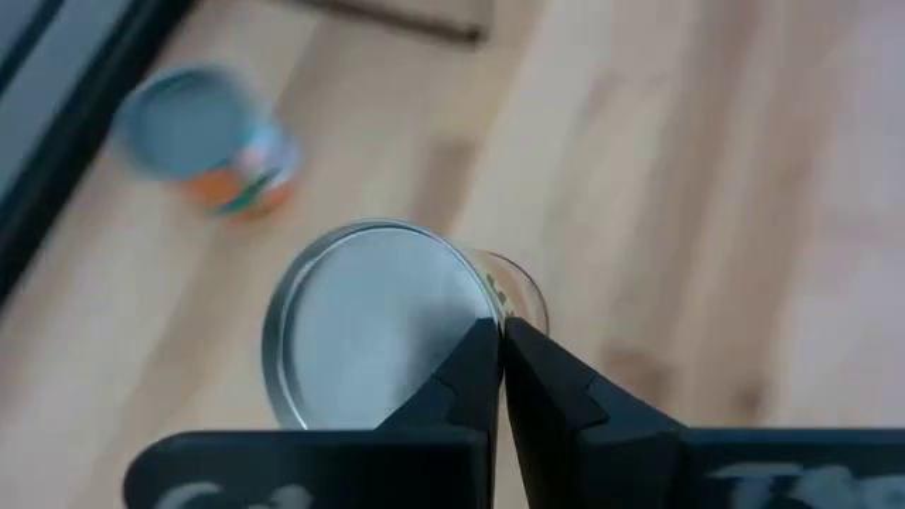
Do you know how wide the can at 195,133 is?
58 millimeters
